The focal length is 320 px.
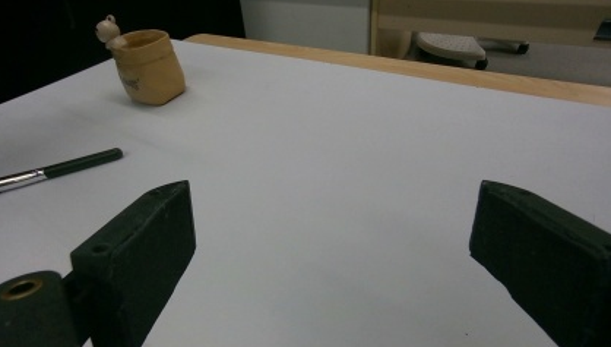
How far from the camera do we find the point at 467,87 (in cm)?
38.6

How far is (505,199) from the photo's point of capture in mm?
84

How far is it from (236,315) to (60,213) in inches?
7.98

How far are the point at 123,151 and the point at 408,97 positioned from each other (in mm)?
332

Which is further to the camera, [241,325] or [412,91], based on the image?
[412,91]

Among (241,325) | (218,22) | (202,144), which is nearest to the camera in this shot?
(241,325)

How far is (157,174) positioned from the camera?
31.0cm

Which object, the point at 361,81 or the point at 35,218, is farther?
the point at 361,81

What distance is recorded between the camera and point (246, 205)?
0.881 feet

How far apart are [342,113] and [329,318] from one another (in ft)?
0.777

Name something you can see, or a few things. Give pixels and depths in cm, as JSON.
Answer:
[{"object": "cup", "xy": [151, 68], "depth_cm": 39.2}]

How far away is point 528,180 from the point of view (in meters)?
0.260

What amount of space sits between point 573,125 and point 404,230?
0.735 ft

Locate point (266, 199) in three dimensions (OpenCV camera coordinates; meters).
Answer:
(-0.033, 0.022, 0.271)

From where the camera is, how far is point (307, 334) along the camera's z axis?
185 millimetres

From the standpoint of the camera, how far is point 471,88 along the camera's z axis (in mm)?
383

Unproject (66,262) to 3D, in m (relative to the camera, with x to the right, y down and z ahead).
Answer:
(-0.182, 0.068, 0.239)

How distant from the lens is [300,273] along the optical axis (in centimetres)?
21.6
